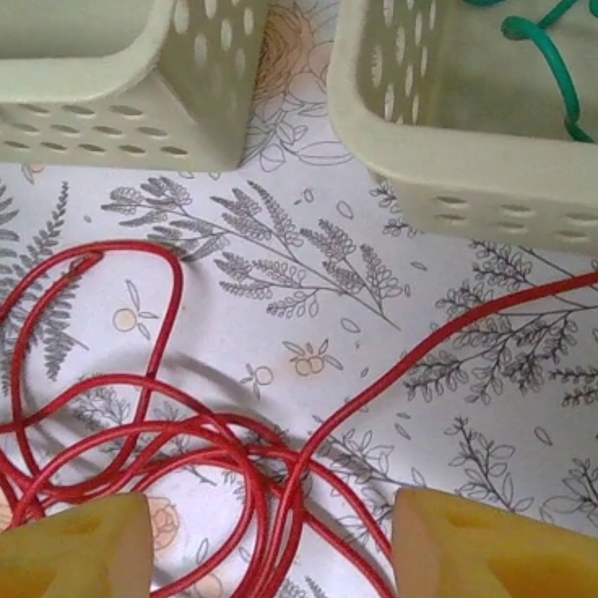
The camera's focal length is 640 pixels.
lateral delta fingertips to the basket at pixel (59, 28)
[A] right: 8.0 centimeters
[B] left: 8.0 centimeters
[B] left: 8.0 centimeters
How far ahead of the fingertips, along the gripper's axis, is the basket at pixel (59, 28)?
[A] 32.7 centimeters
[B] 19.5 centimeters
[B] 19.5 centimeters
Determine the vertical component, in the gripper camera image, of the basket at pixel (59, 28)'s offset from the gripper's pointing line.
[A] down: 5.7 centimeters
[B] up: 5.7 centimeters
[B] up: 5.7 centimeters
